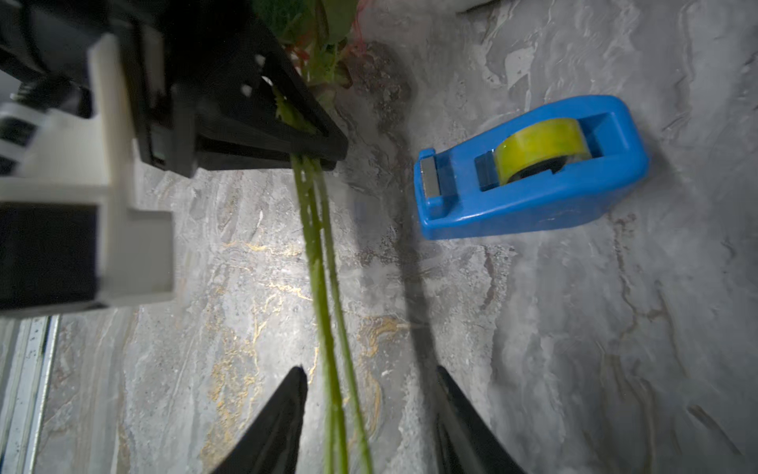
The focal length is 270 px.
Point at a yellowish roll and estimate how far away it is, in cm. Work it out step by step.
Location: (551, 140)
Opposite edges: (533, 124), (545, 169)
Span in the image = √((545 − 533)² + (169 − 124)²) = 47 px
Physical span ≈ 2.4 cm
Depth = focal length × physical span / span in the image = 270 × 2.4 / 47 = 13.8 cm
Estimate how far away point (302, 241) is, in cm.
21.9
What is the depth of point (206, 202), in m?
0.257
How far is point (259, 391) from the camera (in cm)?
19.7
